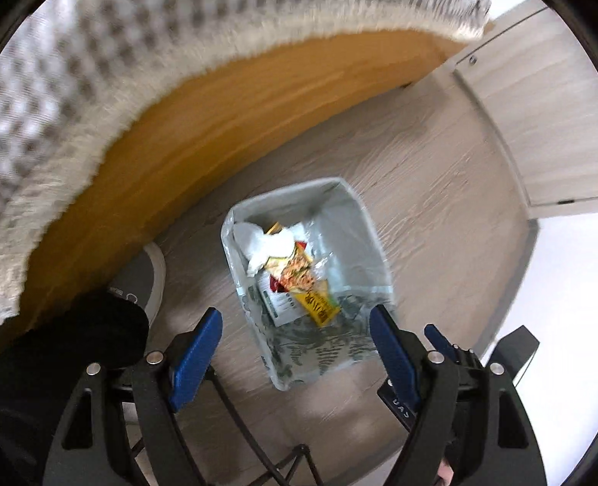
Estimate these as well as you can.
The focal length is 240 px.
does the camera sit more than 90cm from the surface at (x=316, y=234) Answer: No.
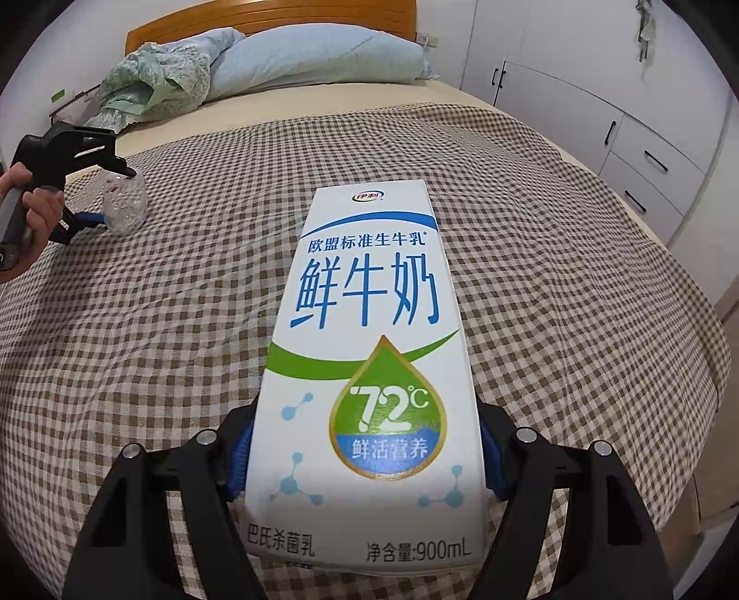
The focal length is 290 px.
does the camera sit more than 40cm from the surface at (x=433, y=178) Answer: No.
